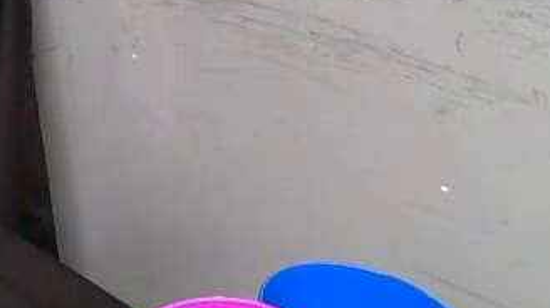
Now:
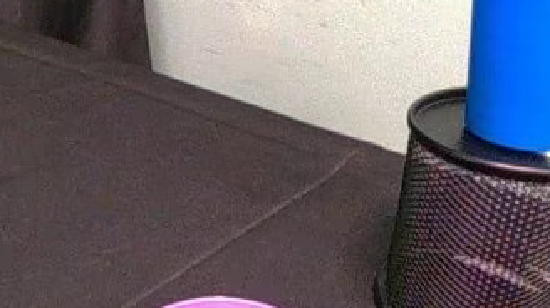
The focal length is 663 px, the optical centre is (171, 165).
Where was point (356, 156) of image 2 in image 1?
out of view
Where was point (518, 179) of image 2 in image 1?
out of view
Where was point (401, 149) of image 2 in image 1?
hidden
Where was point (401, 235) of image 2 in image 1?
out of view
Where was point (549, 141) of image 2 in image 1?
out of view
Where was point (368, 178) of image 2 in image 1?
out of view
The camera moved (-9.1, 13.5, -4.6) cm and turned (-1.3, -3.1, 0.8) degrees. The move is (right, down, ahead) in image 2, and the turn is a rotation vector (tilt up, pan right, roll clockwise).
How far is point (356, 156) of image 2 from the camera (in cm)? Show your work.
Same point in image 1: out of view, so can't triangulate
Depth by eye ≈ 46.5 cm
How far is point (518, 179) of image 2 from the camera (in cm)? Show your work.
Same point in image 1: out of view, so can't triangulate
Depth by eye ≈ 23.9 cm
